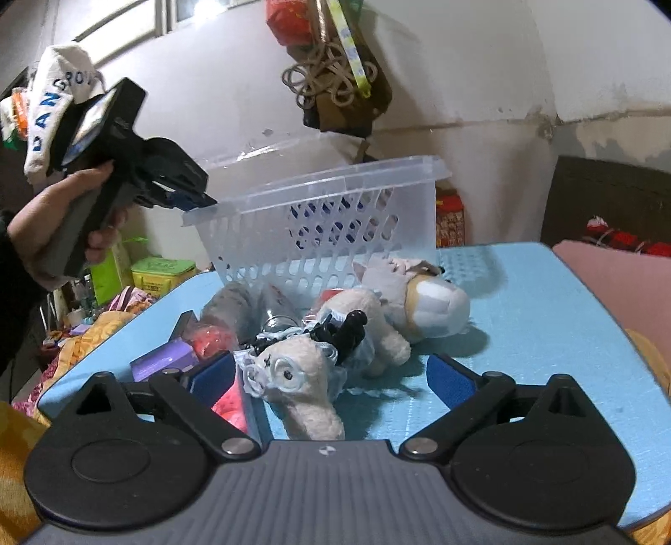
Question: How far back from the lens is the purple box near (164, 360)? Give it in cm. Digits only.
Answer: 21.0

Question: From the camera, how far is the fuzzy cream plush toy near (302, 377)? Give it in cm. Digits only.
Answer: 14.2

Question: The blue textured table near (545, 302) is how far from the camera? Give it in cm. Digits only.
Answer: 24.0

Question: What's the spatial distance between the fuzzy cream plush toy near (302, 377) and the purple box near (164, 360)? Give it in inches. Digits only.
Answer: 5.3

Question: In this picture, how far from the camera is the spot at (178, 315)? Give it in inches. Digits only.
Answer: 15.5

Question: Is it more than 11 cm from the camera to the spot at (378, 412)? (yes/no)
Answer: yes

